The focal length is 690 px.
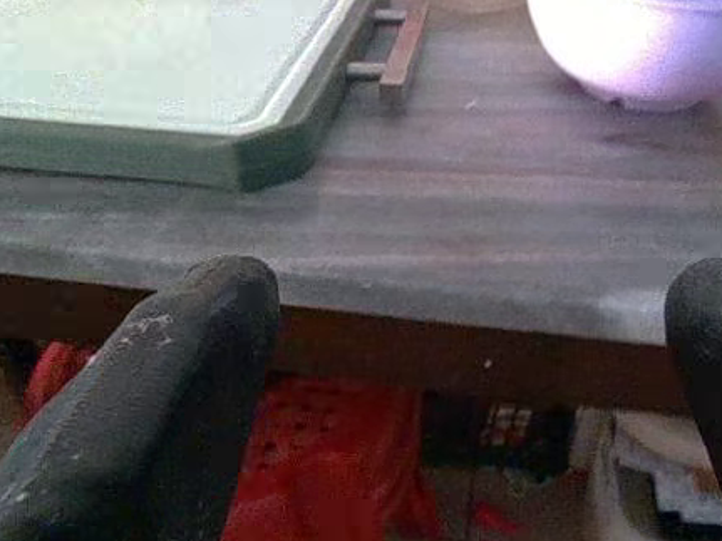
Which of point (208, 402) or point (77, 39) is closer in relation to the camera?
point (208, 402)

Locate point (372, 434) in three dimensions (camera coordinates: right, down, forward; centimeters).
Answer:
(1.0, 12.1, 50.5)

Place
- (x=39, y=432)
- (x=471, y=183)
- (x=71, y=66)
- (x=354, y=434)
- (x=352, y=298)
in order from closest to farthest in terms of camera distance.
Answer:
(x=39, y=432), (x=352, y=298), (x=471, y=183), (x=71, y=66), (x=354, y=434)

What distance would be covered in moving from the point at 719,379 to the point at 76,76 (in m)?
0.298

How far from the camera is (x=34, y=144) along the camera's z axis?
0.888 feet

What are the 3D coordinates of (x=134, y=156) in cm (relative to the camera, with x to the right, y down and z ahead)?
(-8.4, -4.3, 26.4)

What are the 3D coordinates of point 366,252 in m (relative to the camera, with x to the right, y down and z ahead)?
(0.002, -0.006, 0.237)

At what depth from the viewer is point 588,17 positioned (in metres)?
0.282

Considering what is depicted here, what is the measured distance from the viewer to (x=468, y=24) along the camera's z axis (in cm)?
42.4

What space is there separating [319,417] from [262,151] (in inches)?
11.38

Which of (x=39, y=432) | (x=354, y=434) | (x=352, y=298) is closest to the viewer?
(x=39, y=432)

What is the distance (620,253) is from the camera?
0.231 m

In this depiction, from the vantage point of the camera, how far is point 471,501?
3.072 ft

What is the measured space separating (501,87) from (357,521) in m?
0.329

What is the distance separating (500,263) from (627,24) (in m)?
0.127

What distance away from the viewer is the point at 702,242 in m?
0.236

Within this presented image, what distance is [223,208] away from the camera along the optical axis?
0.259 metres

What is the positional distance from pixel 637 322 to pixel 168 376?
18.1 centimetres

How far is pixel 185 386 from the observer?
69 mm

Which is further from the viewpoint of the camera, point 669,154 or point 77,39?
point 77,39

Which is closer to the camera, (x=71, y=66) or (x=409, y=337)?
(x=409, y=337)

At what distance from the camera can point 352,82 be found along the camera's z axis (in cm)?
33.9

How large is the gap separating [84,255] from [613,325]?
0.596 ft
